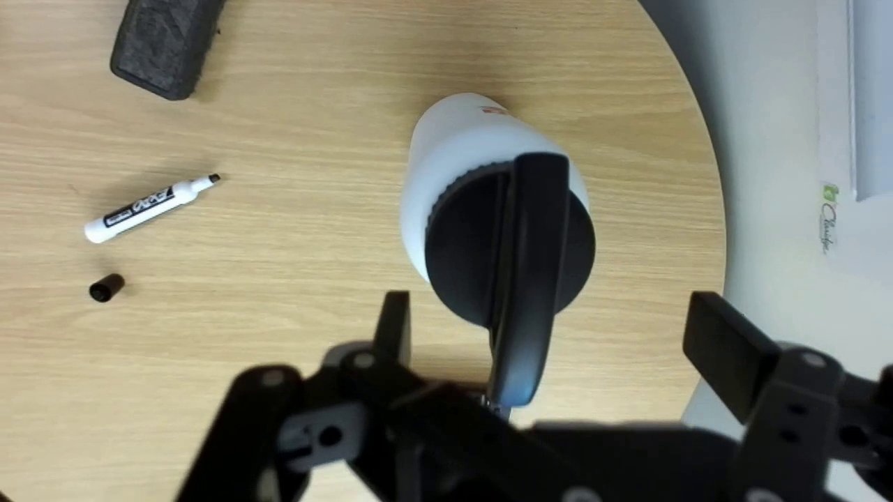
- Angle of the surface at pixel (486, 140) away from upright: 25°
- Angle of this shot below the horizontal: 69°
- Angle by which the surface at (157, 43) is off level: 0°
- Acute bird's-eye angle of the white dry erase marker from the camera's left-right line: 24°
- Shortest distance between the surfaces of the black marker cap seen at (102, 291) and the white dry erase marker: 3 cm
